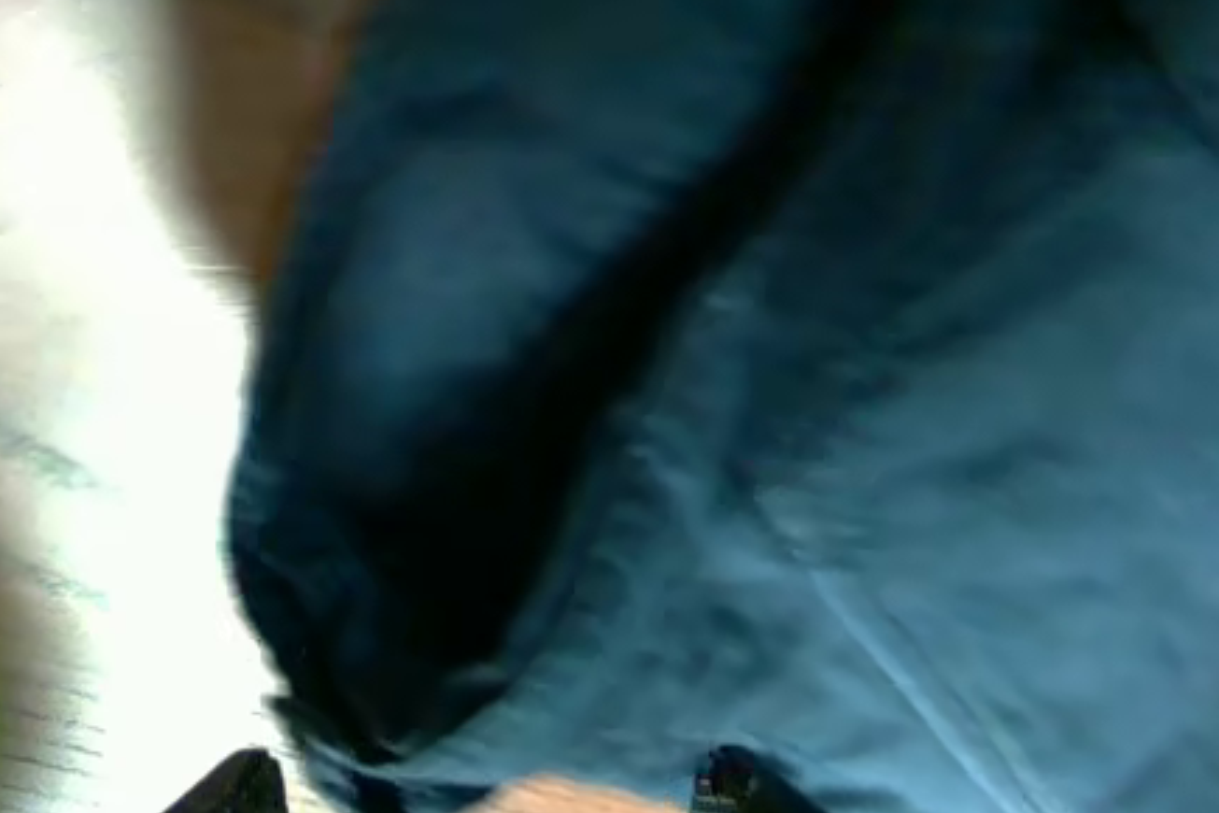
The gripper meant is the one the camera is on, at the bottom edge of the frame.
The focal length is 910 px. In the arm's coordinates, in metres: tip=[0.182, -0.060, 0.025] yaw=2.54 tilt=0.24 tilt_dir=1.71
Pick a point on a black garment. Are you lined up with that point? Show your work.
Black garment: at (811, 441)
Going straight down, the gripper lands at: (446, 582)
Gap right in the image ≈ 0.047 m
Gap up in the image ≈ 0.018 m
Image right, in the arm's axes = (cos(yaw), sin(yaw)) = (cos(2.54), sin(2.54)) = (-0.824, 0.566)
Image up, in the arm's axes = (-sin(yaw), cos(yaw)) = (-0.566, -0.824)
Move = gap right · image right + gap up · image up = 0.047 · (-0.824, 0.566) + 0.018 · (-0.566, -0.824) = (-0.049, 0.012) m
Target = tip + move = (0.182, -0.060) + (-0.049, 0.012) = (0.133, -0.048) m
Distance to move = √((-0.049)² + 0.012²) = 0.050 m
Lined up (within 0.02 m)? 0.050 ≥ 0.02, so no
